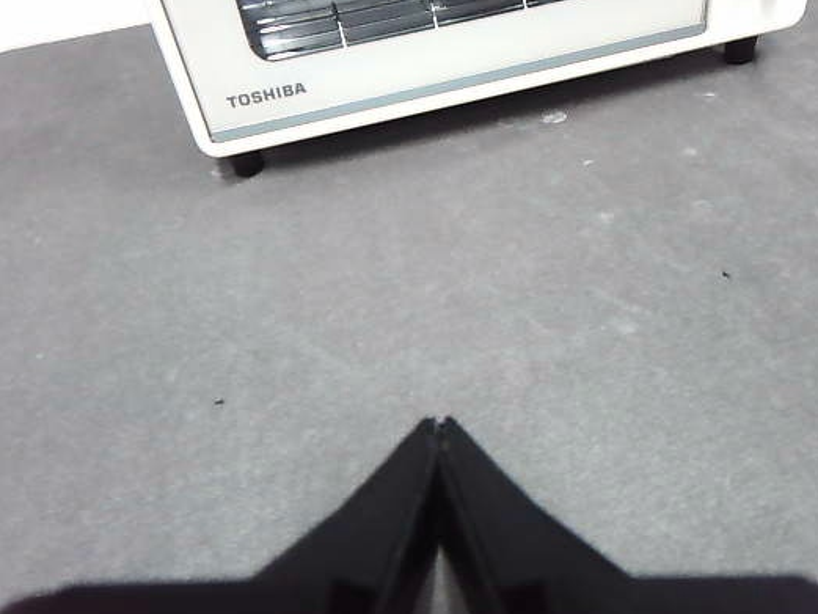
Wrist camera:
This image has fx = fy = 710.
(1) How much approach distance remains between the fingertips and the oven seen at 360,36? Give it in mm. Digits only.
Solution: 296
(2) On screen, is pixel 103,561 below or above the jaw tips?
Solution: below
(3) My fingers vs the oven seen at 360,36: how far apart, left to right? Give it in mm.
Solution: left by 42
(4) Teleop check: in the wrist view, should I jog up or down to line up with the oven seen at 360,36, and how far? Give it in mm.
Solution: up by 68
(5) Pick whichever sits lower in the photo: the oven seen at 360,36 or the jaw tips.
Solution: the jaw tips
